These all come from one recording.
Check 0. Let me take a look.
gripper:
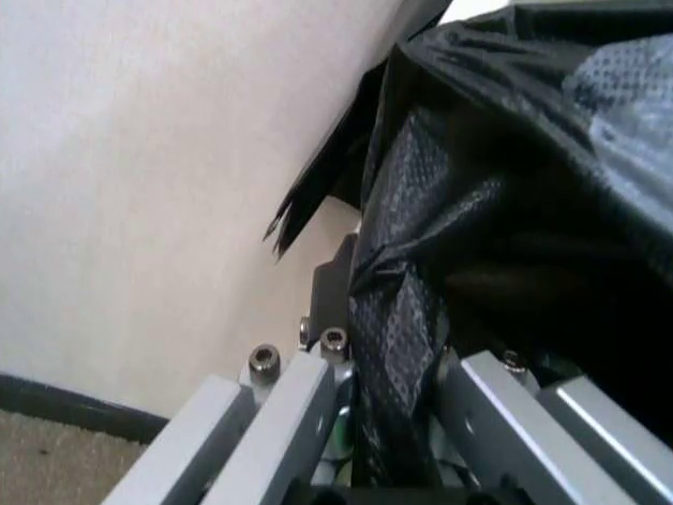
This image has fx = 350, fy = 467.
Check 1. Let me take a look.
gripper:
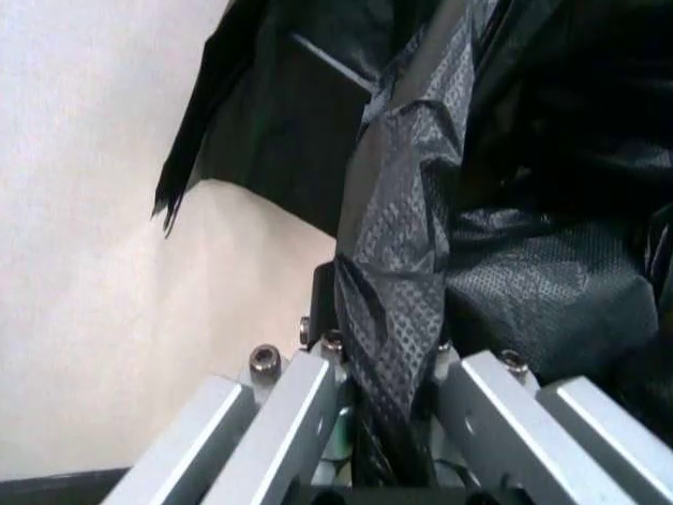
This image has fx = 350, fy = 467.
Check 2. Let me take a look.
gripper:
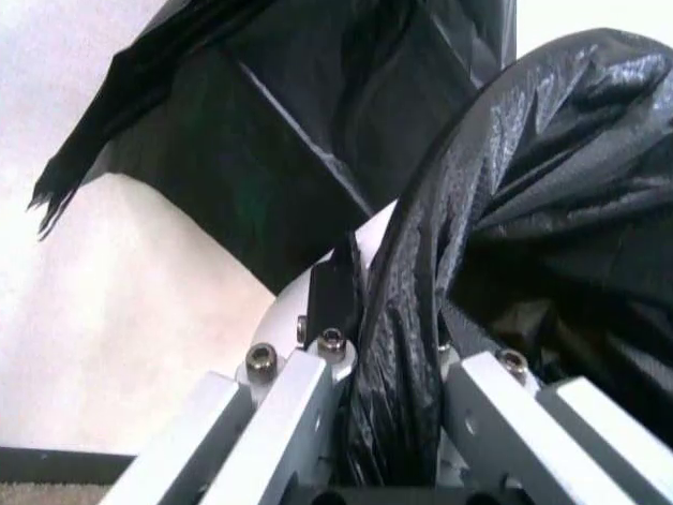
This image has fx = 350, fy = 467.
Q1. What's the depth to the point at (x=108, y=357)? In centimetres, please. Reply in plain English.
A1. The depth is 39.4 centimeters.

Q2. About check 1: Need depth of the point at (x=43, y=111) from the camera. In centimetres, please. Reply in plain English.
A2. Looks like 25.0 centimeters.

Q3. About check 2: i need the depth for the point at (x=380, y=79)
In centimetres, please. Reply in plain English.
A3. About 28.2 centimeters.

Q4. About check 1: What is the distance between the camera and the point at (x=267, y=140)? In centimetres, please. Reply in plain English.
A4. 32.4 centimeters, roughly.

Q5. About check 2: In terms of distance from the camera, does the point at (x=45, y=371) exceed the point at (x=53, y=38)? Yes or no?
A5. Yes

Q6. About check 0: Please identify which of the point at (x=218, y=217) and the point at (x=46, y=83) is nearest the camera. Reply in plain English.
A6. It looks like the point at (x=46, y=83) is nearer.

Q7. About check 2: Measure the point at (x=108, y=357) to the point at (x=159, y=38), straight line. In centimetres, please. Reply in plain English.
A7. Around 32.6 centimeters.

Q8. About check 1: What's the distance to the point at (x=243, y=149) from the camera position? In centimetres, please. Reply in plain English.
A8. Roughly 32.1 centimeters from the viewpoint.

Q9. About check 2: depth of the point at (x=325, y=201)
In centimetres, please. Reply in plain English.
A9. Close to 31.1 centimeters.

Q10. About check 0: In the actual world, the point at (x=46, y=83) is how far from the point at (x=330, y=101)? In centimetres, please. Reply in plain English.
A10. Estimated: 20.3 centimeters.

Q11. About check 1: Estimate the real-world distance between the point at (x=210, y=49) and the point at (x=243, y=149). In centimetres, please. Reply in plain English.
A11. Approximately 11.0 centimeters.

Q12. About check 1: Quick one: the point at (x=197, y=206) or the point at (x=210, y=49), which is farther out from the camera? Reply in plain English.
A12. The point at (x=197, y=206) is deeper.

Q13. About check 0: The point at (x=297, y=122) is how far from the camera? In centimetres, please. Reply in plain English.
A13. Around 27.5 centimeters.

